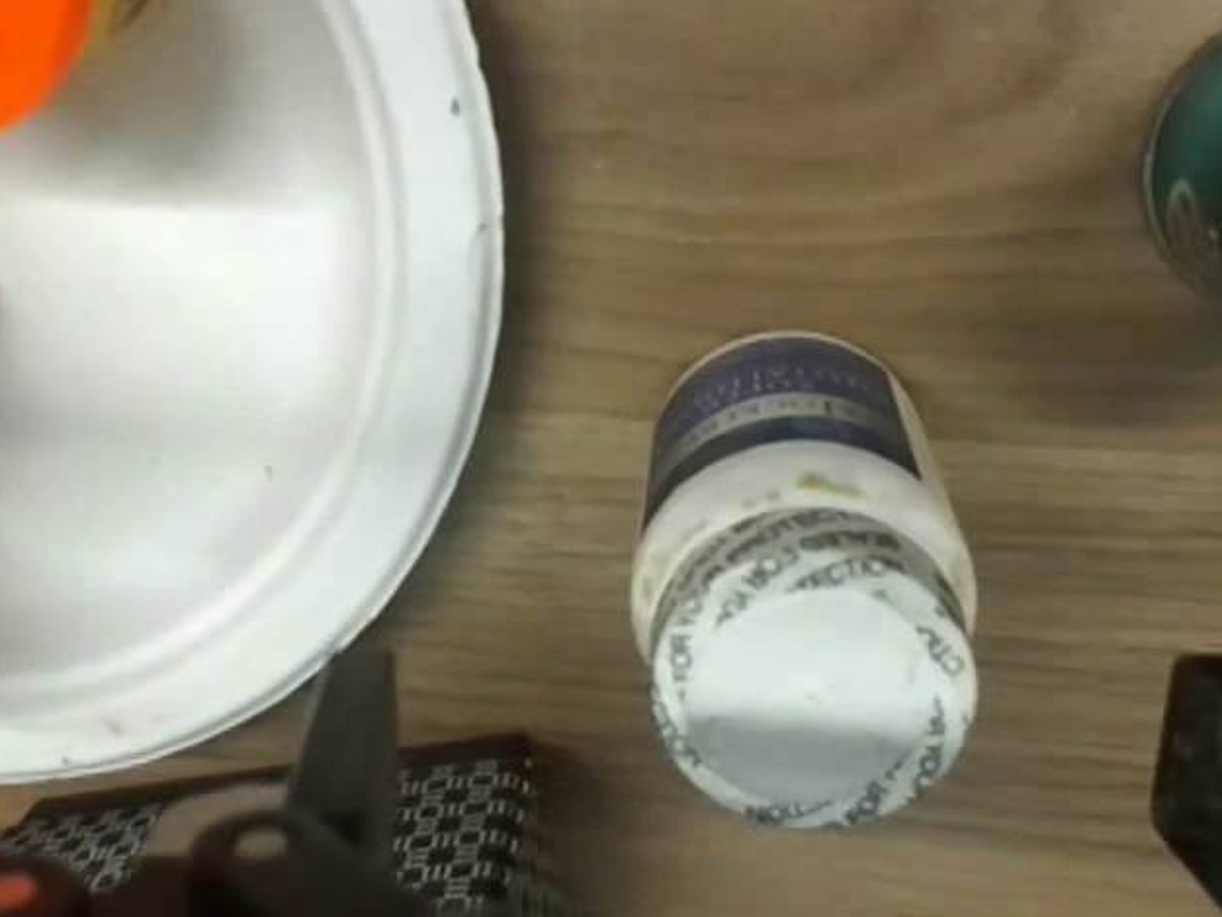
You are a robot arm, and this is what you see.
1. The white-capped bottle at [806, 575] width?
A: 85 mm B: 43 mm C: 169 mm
B
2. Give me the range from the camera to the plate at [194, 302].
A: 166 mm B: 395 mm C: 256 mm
C
